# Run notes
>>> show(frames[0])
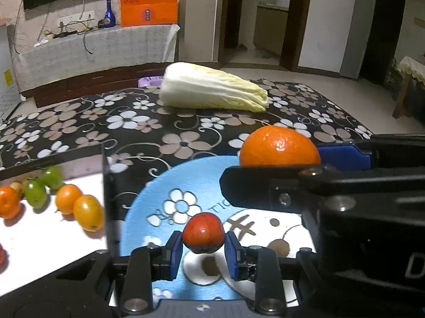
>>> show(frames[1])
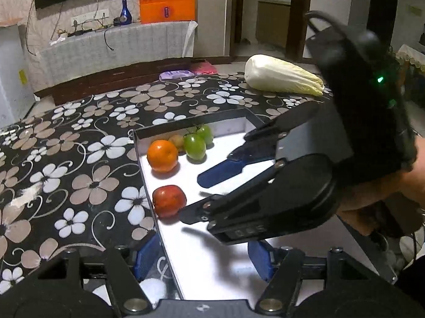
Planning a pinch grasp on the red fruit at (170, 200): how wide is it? 0.034m.
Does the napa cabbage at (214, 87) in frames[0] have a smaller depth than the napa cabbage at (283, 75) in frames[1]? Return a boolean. True
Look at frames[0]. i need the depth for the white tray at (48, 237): 0.200m.
